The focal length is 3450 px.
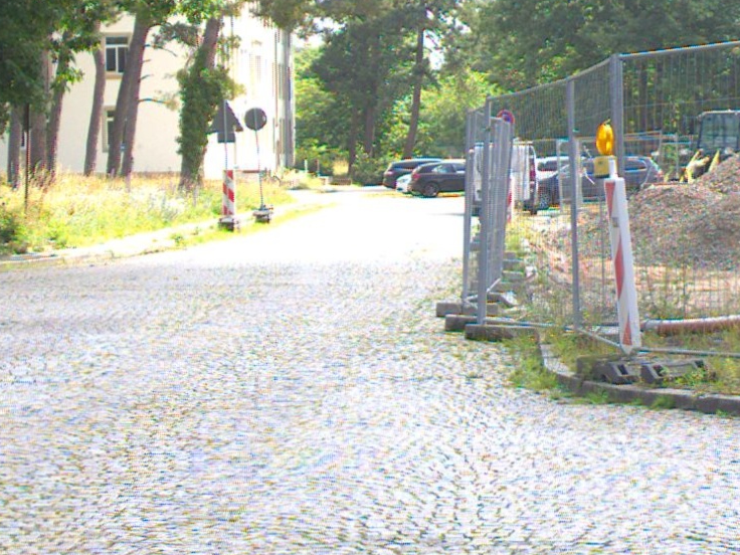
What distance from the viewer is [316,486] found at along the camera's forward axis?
15333 millimetres

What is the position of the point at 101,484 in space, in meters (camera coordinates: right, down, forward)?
(-1.20, 0.91, 15.38)

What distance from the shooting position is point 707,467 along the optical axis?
15.8m

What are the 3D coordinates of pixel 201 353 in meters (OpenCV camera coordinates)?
(-1.26, 0.56, 25.91)

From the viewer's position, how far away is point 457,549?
13.0m

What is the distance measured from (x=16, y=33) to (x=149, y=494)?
134ft

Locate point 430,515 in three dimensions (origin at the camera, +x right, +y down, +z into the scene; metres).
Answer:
(0.25, 0.95, 13.95)

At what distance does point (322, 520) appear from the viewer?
45.1ft

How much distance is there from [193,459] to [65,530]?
305 centimetres

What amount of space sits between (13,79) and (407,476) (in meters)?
41.2

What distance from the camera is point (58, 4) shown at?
55.7m

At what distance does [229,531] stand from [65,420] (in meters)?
5.81

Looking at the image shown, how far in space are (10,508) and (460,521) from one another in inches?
76.5

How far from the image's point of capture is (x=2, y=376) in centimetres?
2344

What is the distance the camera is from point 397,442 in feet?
56.8

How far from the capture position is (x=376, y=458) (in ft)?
53.8

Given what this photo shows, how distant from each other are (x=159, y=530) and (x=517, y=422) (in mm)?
5652

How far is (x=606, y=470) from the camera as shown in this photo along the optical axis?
15.7 m
